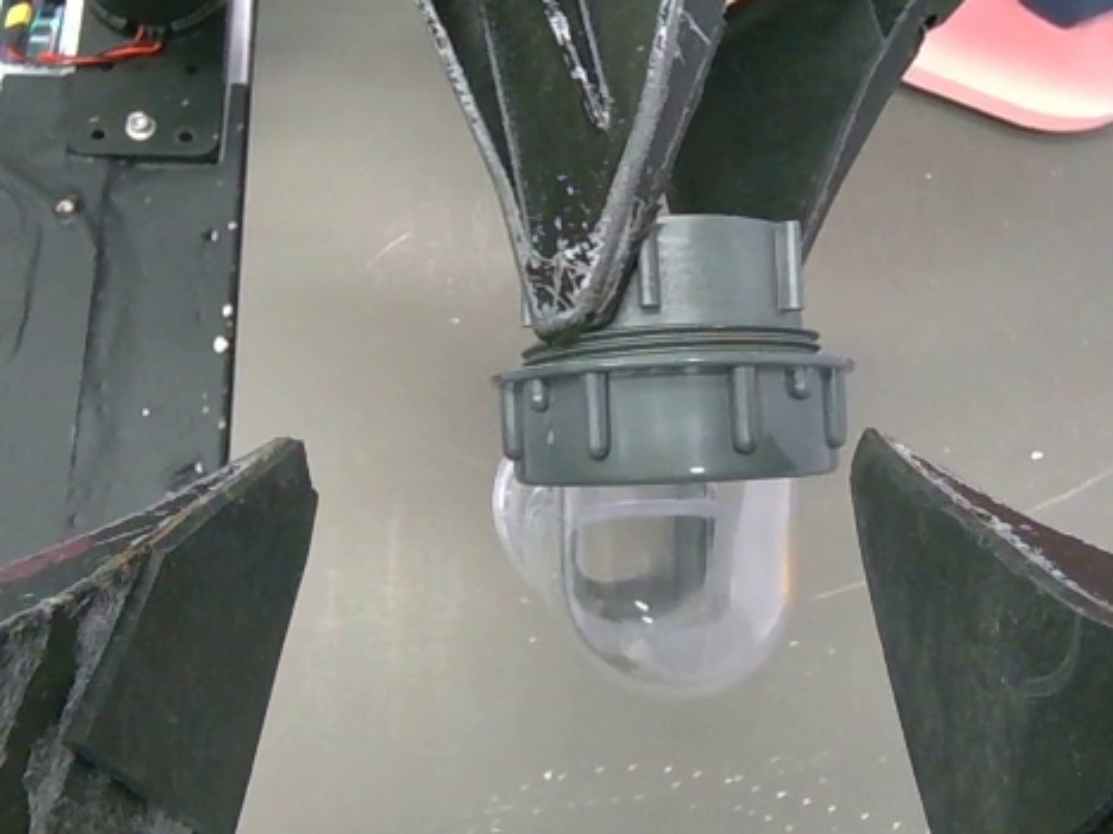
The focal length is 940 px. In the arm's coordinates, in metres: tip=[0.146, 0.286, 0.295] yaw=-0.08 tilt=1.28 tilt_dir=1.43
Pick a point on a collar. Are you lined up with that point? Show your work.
Collar: at (674, 417)
Going straight down, the gripper lands at: (578, 469)
Error right in the image ≈ 0.013 m
Error up in the image ≈ 0.007 m
Image right, in the arm's axes = (cos(yaw), sin(yaw)) = (cos(-0.08), sin(-0.08)) = (0.997, -0.080)
Image up, in the arm's axes = (-sin(yaw), cos(yaw)) = (0.080, 0.997)
Move = error right × image right + error up × image up = 0.013 × (0.997, -0.080) + 0.007 × (0.080, 0.997) = (0.014, 0.006) m
Goal = tip + move = (0.146, 0.286) + (0.014, 0.006) = (0.160, 0.292) m
Distance to move = √(0.014² + 0.006²) = 0.015 m
Lined up (within 0.02 m)? 0.015 < 0.02, so yes
